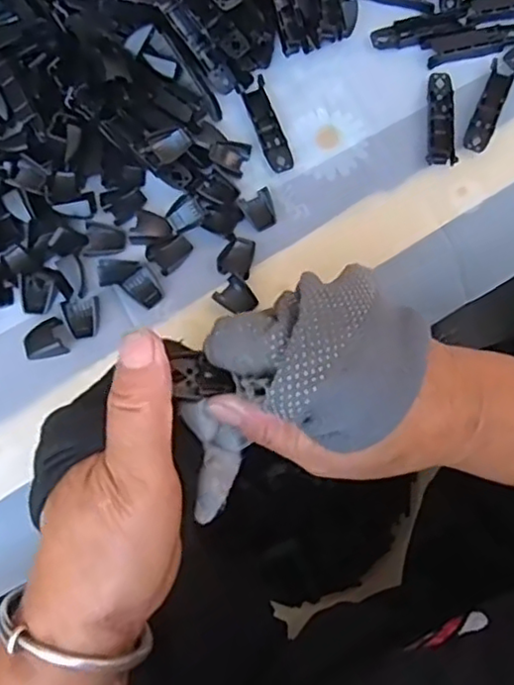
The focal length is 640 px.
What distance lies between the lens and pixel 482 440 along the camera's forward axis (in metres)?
0.274

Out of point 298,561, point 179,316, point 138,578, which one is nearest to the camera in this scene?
point 138,578

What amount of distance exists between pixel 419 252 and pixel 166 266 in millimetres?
146

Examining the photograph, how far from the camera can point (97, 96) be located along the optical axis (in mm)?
365

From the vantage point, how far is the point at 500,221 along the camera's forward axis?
0.365 m

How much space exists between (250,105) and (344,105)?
0.191ft

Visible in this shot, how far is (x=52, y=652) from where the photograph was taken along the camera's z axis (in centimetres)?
24.6

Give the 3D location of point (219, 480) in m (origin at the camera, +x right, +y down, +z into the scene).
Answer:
(-0.015, 0.057, 0.280)

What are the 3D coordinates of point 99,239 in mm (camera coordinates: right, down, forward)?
(-88, -60, 371)

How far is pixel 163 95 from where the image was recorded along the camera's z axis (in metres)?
0.367

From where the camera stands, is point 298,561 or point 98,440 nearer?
point 98,440

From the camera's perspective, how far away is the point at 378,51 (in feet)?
1.254

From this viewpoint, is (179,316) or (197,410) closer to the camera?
(197,410)

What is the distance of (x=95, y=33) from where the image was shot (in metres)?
0.383

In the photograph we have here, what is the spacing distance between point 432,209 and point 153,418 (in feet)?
0.689

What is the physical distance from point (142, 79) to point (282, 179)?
0.335 ft

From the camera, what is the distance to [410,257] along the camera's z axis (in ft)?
1.197

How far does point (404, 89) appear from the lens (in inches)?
14.73

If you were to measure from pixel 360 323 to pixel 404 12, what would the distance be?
246mm

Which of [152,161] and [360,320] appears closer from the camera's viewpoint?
[360,320]

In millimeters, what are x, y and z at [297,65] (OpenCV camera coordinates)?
(25, -175, 386)

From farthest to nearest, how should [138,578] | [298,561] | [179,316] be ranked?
1. [298,561]
2. [179,316]
3. [138,578]

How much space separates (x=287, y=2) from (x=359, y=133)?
96 millimetres
